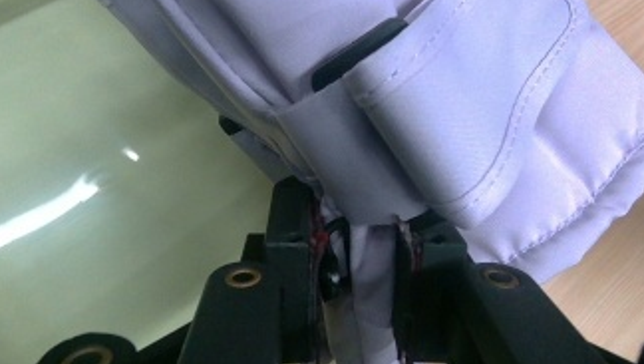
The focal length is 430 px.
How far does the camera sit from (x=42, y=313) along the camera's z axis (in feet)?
0.67

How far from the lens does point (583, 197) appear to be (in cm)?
10.0

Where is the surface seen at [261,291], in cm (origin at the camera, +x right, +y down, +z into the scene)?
(-1.0, 1.7, 6.7)

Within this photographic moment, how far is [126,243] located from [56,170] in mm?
54

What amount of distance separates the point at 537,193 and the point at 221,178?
0.18m

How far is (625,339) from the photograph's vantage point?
278mm

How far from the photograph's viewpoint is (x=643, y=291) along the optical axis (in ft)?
0.95

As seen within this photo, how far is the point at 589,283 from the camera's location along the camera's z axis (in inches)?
11.12

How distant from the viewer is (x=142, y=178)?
0.751ft

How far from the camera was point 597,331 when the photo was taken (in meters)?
0.27

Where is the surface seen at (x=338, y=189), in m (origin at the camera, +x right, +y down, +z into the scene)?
(0.003, 0.002, 0.082)

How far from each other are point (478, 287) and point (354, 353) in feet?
0.12

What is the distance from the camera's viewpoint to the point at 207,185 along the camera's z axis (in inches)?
9.30

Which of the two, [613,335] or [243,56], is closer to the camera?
[243,56]

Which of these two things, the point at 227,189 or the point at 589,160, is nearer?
the point at 589,160

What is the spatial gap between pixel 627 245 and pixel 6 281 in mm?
375

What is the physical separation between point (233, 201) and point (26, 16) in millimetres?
156

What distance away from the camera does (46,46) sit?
9.28 inches

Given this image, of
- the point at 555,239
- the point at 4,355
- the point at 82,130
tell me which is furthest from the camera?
the point at 82,130

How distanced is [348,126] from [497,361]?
0.139 feet

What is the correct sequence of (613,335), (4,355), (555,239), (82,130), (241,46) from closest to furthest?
1. (241,46)
2. (555,239)
3. (4,355)
4. (82,130)
5. (613,335)

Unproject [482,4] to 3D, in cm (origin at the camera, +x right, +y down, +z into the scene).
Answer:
(2.8, -3.1, 7.9)

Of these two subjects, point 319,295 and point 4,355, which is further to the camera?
point 4,355
